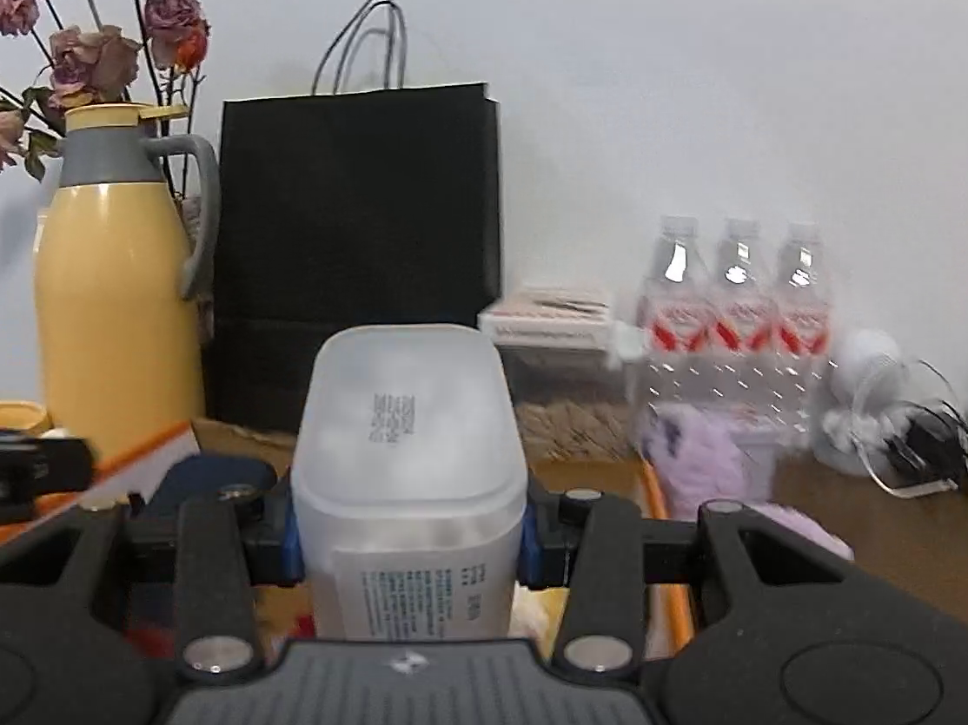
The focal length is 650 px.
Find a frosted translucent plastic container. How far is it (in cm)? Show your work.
Pixel: (407, 478)
Edge pixels: (292, 483), (526, 483)
Size in pixels = 526 - 292 = 234 px
Real size: about 3.7 cm
Depth = focal length * real size / size in pixels = 650 * 3.7 / 234 = 10.3 cm
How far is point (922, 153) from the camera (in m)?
0.495
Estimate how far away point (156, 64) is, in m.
0.491
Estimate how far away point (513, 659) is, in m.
0.056
